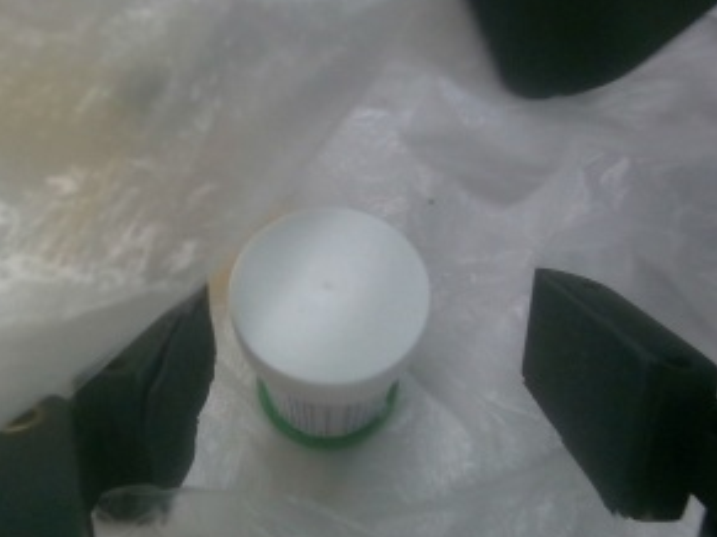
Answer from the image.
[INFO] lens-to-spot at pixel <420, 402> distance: 15 centimetres
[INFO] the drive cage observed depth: can't see any drive cage
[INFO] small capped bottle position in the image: <331, 316>
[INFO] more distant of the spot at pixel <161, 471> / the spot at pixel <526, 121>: the spot at pixel <526, 121>
